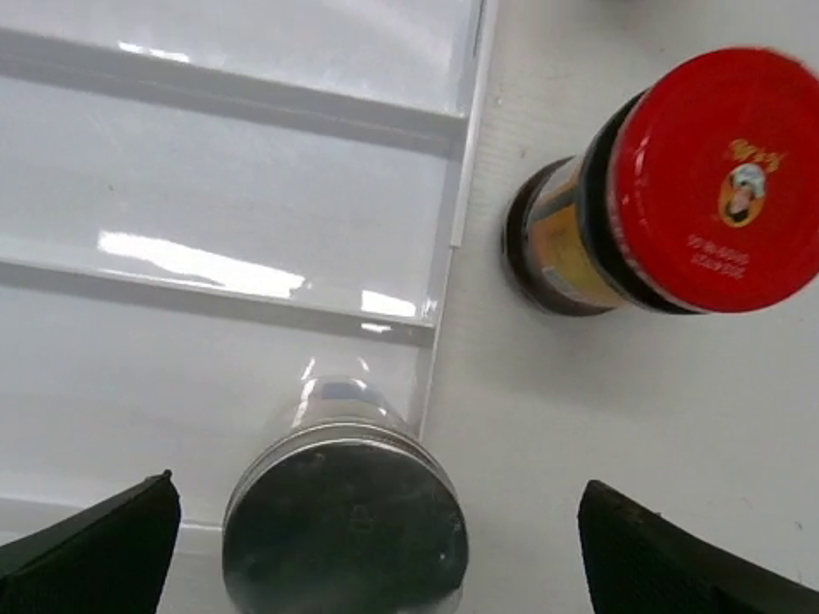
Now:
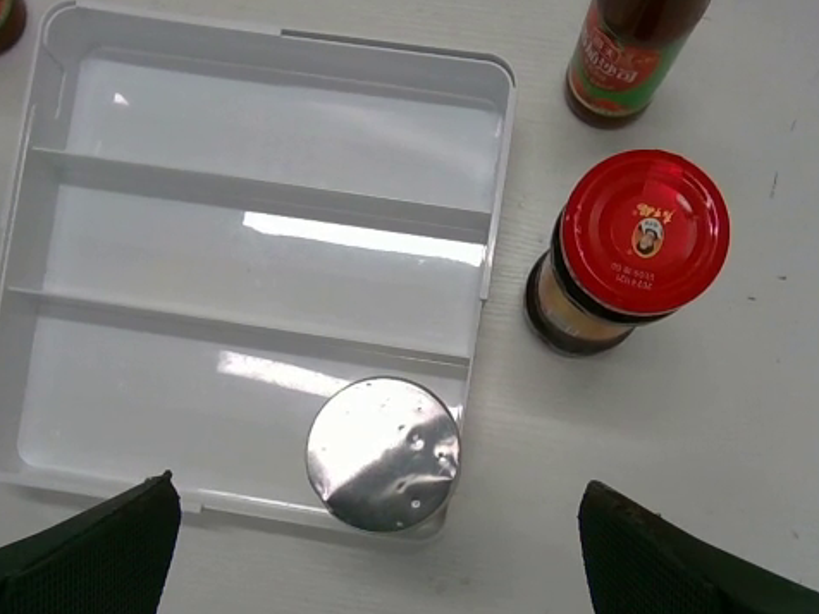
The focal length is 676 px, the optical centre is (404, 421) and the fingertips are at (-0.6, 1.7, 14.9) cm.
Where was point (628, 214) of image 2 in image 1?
[716, 156]
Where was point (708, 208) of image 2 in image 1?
out of view
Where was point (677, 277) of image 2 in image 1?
[779, 263]
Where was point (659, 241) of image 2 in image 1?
[758, 202]
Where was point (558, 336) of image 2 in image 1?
[549, 295]
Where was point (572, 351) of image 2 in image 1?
[561, 312]
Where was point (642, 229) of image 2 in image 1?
[735, 182]
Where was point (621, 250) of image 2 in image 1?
[702, 213]
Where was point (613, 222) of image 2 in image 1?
[693, 167]
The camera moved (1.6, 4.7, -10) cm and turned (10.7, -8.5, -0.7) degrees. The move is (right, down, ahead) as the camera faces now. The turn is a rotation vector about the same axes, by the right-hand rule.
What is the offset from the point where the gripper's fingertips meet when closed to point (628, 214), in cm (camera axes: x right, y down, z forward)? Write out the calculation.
Match in image 1: (716, 156)
Lens distortion: small
With the camera's turn undone = (716, 156) rotated by (-10.7, 8.5, 0.7) degrees = (828, 282)
Parallax in x = 828 - 628 = 200 px
Pixels from centre = 828 - 404 = 424 px
Depth = (focal length * move right - pixels from centre * move ahead) / parallax = (676 * 1.6 - 424 * (-10)) / 200 = (1081.6 - (-4240)) / 200 = 5321.6 / 200 = 26.6 cm
Right of the camera = (x - centre x) * depth / focal length = (628 - 404) * 26.6 / 676 = 8.8 cm
Down from the camera = (y - centre y) * depth / focal length = (214 - 421) * 26.6 / 676 = -8.1 cm
Offset = (right, down, depth) - fingertips = (8.8, -8.1, 26.6) - (-0.6, 1.7, 14.9) = (9.4, -9.8, 11.7) cm
Between the fingers? no
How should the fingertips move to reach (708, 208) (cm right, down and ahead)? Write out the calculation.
Match in image 1: out of view, so can't triangulate
Estimated depth ≈ 26.3 cm
Right of the camera = (x - centre x) * depth / focal length = (708 - 404) * 26.3 / 676 = 11.8 cm
Down from the camera = (y - centre y) * depth / focal length = (208 - 421) * 26.3 / 676 = -8.3 cm
Offset = (right, down, depth) - fingertips = (11.8, -8.3, 26.3) - (-0.6, 1.7, 14.9) = (12.4, -10.0, 11.4) cm
Between the fingers? no
